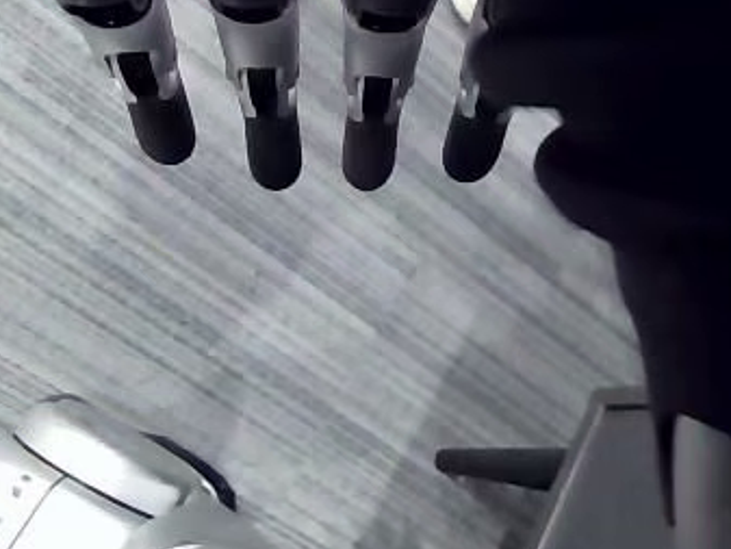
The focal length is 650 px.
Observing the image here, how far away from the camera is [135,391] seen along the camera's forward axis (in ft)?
2.041

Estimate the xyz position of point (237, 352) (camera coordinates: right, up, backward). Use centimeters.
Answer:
(-12.5, -7.8, -65.5)

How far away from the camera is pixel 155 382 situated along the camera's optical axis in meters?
0.629

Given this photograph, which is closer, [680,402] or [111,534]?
[680,402]

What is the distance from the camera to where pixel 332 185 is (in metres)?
0.707

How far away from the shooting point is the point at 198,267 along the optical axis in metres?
0.652

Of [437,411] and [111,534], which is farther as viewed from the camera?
[437,411]

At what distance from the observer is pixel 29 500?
27.1 centimetres

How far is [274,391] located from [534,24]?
0.630m

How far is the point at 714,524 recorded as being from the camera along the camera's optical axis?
67 millimetres

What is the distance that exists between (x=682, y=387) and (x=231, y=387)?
0.616 metres

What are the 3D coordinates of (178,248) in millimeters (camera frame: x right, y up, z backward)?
(-180, 25, -648)

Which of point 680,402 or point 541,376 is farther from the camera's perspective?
point 541,376

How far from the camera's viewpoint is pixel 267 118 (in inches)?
6.94

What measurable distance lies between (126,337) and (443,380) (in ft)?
1.096

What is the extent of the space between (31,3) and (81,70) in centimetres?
7.2

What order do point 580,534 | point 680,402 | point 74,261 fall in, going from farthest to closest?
point 74,261 → point 580,534 → point 680,402

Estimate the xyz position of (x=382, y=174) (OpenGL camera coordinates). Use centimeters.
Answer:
(0.6, 3.2, -21.1)

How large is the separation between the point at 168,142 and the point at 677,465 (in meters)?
0.155

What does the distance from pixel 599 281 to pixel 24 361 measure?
650mm

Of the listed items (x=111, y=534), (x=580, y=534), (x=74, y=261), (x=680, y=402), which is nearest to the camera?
(x=680, y=402)

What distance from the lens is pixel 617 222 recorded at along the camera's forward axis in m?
0.060

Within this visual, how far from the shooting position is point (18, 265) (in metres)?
0.601
